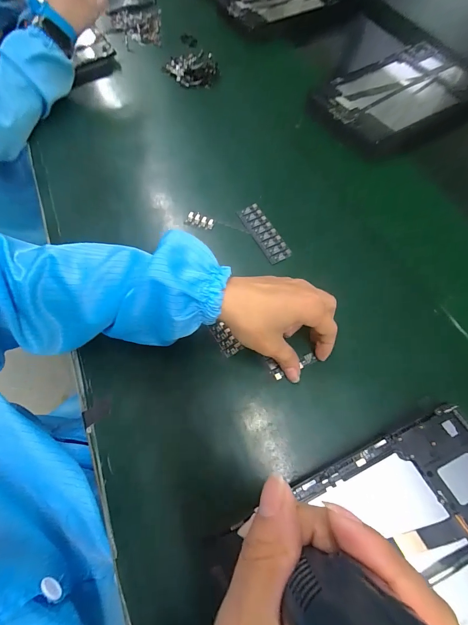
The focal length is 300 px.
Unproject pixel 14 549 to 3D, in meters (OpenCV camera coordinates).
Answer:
(-0.161, 0.175, 0.204)

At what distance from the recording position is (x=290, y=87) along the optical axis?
0.726 m

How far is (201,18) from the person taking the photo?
2.292ft

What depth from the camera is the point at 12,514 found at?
21.5 centimetres

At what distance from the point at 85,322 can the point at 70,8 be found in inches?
23.06

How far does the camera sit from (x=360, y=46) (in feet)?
2.151

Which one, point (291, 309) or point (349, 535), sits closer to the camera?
point (349, 535)

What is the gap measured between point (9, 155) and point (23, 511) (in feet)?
1.668

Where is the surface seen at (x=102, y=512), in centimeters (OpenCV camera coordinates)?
(-11.8, 18.0, 25.4)

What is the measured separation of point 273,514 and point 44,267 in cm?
24.7

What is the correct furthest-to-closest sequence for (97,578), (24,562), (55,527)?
(97,578) > (55,527) > (24,562)

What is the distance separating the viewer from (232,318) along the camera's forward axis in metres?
0.248

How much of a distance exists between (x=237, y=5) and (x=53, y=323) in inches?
27.24

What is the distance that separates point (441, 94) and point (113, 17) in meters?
0.637

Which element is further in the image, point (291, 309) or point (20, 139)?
point (20, 139)

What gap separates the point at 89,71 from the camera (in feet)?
1.803

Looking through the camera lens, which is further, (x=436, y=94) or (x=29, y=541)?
(x=436, y=94)

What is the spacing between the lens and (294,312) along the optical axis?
0.259 metres

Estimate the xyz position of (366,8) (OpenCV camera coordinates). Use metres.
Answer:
(0.242, -0.558, 0.608)

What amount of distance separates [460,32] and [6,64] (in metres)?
1.234

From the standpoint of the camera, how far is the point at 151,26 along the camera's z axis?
617 mm

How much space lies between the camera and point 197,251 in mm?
255

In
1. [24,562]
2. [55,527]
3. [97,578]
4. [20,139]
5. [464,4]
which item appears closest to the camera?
[24,562]
